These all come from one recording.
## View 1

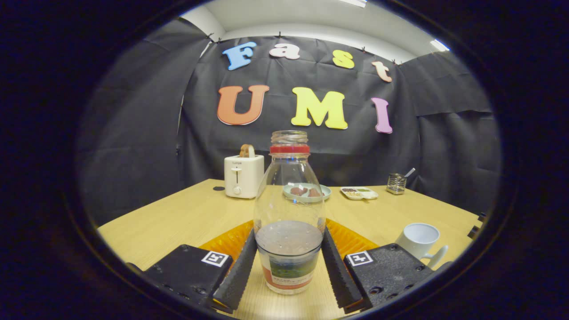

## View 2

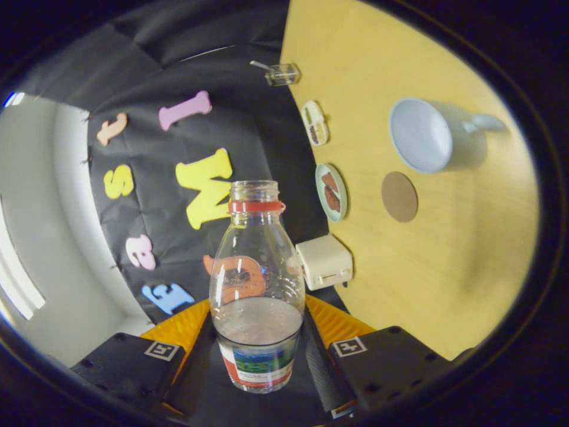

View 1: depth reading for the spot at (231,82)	744 millimeters
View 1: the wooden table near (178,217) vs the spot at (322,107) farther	the spot at (322,107)
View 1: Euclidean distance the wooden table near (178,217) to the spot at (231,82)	907 millimeters
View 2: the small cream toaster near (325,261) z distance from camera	573 millimeters
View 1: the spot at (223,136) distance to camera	751 millimeters
